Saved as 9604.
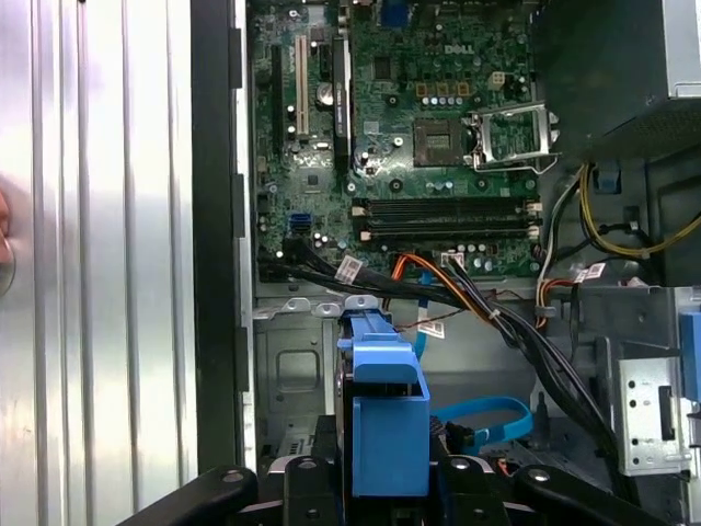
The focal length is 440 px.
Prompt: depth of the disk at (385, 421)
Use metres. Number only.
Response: 0.112

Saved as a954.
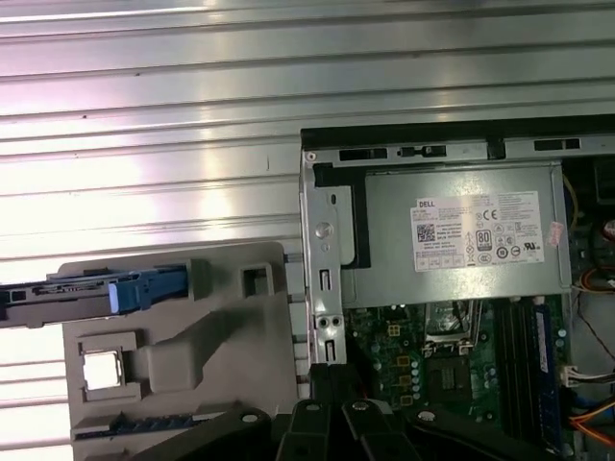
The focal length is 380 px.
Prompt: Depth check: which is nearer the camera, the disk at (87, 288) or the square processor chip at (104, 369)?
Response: disk

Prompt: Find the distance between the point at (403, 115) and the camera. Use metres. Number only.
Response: 0.388

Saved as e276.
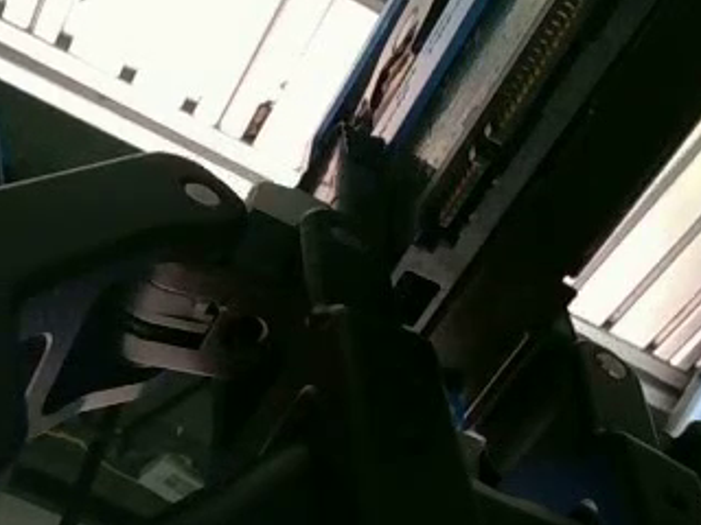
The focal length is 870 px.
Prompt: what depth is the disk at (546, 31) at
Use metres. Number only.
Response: 0.112

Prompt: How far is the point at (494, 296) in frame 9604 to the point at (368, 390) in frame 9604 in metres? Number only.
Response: 0.290

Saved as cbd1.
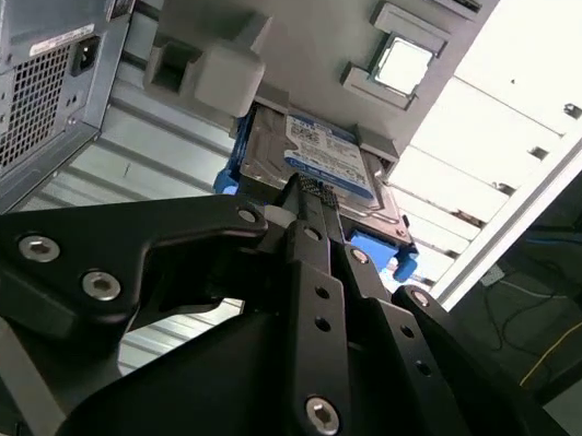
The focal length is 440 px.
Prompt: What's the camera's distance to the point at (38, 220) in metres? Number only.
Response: 0.077

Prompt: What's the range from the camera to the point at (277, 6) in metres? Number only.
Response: 0.313

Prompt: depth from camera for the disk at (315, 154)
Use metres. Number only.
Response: 0.280

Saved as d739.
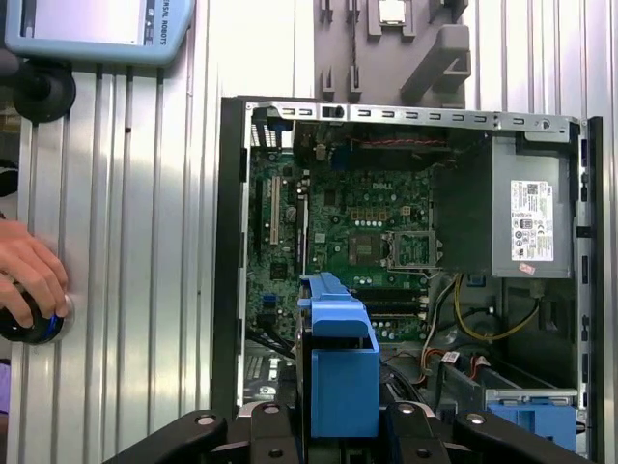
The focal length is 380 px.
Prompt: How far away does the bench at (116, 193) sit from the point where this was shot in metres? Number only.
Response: 0.503

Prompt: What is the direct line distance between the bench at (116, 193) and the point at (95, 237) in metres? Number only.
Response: 0.063

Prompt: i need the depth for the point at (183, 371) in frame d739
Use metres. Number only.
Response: 0.498

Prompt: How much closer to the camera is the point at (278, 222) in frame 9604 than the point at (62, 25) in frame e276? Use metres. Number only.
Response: 0.140

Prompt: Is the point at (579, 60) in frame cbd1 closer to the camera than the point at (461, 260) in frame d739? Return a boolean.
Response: True

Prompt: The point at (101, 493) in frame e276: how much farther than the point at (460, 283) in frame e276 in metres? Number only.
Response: 1.754

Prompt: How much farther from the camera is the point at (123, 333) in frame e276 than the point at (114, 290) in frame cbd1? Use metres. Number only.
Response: 0.031

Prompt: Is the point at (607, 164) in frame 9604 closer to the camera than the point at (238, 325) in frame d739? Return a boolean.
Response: False

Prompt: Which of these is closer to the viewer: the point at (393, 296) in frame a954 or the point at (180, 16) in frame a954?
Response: point at (393, 296) in frame a954

